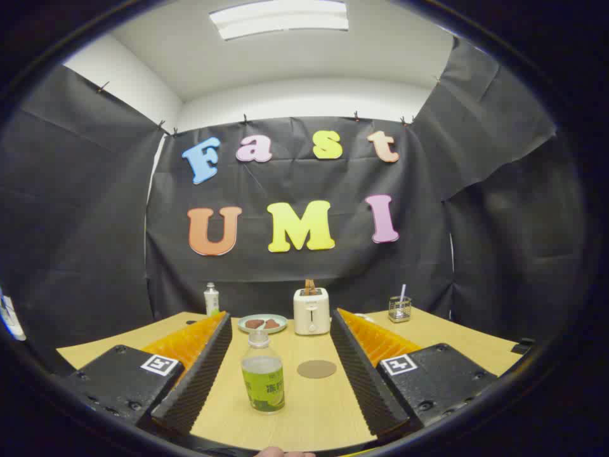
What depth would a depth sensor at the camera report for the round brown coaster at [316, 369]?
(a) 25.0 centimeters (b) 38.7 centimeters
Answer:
(b)
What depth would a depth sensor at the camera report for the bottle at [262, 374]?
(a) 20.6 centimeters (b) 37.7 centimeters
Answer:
(a)
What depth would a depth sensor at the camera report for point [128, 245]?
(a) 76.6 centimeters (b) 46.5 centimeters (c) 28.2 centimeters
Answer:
(a)
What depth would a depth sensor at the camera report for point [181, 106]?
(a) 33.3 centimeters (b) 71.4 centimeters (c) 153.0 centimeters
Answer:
(c)
